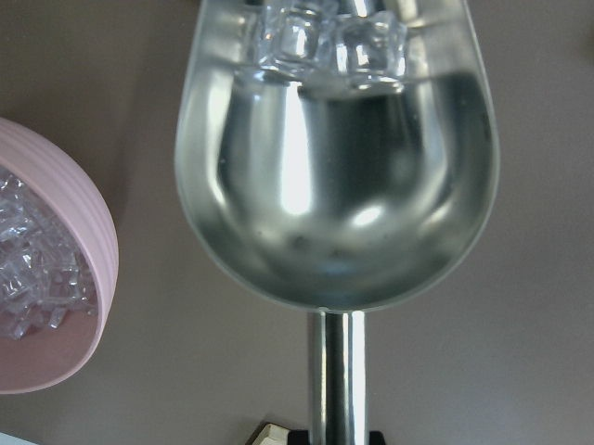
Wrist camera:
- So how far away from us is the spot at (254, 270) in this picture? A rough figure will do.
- 151 mm
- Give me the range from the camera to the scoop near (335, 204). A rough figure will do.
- 154 mm
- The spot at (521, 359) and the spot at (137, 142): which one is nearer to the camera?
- the spot at (137, 142)
